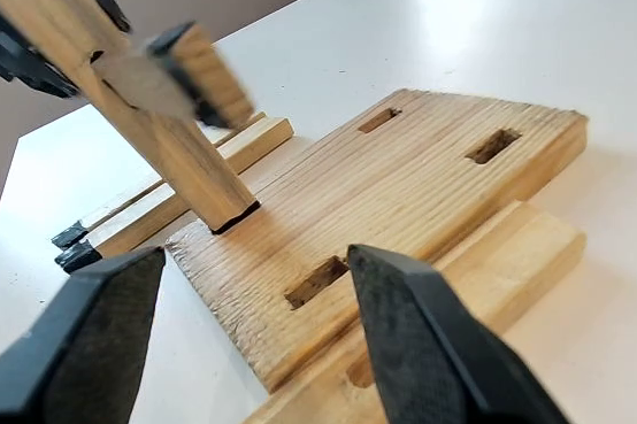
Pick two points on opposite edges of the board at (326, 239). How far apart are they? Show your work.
Actual size ≈ 20.3 cm
Edge pixels: (216, 318), (518, 103)
Apparent size = √((518 - 216)² + (318 - 103)²) = 371 px
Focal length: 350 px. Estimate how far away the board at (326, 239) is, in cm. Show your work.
Depth = focal length × actual size / apparent size = 350 × 20.3 / 371 = 19.2 cm
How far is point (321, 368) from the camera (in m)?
0.129
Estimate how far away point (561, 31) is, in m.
0.293
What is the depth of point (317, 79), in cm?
40.4
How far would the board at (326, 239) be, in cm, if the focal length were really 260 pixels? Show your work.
Depth = focal length × actual size / apparent size = 260 × 20.3 / 371 = 14.2 cm
